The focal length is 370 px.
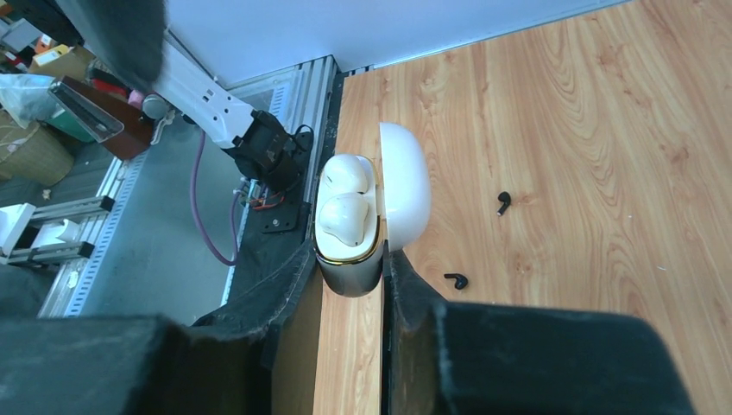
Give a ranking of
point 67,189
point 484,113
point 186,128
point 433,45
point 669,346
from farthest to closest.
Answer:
point 67,189 → point 186,128 → point 433,45 → point 484,113 → point 669,346

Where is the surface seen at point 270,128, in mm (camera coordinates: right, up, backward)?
(-134, 113, -543)

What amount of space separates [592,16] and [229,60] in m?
0.708

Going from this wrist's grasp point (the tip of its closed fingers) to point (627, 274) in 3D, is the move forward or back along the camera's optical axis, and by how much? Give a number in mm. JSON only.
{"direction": "forward", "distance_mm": 247}

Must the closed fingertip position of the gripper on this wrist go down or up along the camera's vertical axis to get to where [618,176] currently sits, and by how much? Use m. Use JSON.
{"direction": "up", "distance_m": 0.053}

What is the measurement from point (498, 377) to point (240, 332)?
45mm

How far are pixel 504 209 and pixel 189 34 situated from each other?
72.2 cm

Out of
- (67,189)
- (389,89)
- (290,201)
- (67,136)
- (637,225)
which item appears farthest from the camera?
(67,136)

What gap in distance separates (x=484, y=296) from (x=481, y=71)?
0.375 metres

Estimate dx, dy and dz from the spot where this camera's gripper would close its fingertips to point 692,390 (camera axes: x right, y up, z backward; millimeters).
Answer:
(307, -150, -185)

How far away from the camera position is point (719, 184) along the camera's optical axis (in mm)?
404

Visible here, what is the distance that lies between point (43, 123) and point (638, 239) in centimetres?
348.7

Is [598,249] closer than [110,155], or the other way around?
[598,249]

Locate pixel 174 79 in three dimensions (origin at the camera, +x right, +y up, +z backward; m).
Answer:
(-0.231, 0.154, -0.453)

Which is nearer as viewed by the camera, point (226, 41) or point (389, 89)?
point (389, 89)

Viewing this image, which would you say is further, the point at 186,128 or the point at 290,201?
the point at 186,128

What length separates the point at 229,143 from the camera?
1.664 feet

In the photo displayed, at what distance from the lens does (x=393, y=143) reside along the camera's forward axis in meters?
0.123

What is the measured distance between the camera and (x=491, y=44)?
0.633 m

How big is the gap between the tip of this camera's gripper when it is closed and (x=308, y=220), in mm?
460

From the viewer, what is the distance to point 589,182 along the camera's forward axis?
45.8cm

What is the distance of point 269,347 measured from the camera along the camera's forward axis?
0.232 feet

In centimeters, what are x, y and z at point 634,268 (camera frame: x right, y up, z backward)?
(29.4, -6.8, -39.7)

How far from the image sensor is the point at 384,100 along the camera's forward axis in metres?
0.665

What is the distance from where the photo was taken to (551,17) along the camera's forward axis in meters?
0.637

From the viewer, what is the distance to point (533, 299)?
1.375ft

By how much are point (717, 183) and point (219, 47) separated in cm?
86.7
